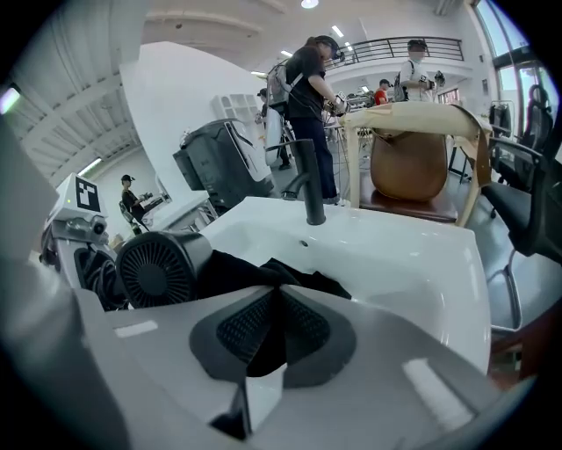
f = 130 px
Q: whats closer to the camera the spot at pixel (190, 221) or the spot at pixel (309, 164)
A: Comparing the spot at pixel (190, 221) and the spot at pixel (309, 164), the smaller distance from the camera belongs to the spot at pixel (309, 164).
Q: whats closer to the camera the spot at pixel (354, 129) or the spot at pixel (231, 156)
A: Comparing the spot at pixel (354, 129) and the spot at pixel (231, 156), the smaller distance from the camera belongs to the spot at pixel (354, 129).
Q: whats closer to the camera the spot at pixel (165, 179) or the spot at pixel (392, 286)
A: Comparing the spot at pixel (165, 179) and the spot at pixel (392, 286), the smaller distance from the camera belongs to the spot at pixel (392, 286).
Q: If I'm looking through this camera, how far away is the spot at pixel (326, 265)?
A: The camera sees the spot at pixel (326, 265) at a depth of 29.5 cm.
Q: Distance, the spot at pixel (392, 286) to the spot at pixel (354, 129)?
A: Measured in 3D, the distance from the spot at pixel (392, 286) to the spot at pixel (354, 129) is 35.4 cm.
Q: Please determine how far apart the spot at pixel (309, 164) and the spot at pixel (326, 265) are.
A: From the spot at pixel (309, 164) to the spot at pixel (326, 265) it is 22.7 cm.
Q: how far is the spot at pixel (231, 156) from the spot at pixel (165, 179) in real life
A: As the crow flies, the spot at pixel (165, 179) to the spot at pixel (231, 156) is 89.6 cm.
